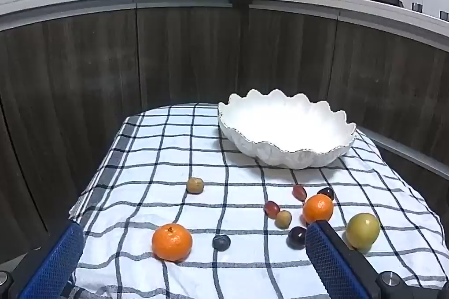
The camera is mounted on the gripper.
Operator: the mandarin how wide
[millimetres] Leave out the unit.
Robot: 47
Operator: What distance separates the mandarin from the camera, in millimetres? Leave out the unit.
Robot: 291
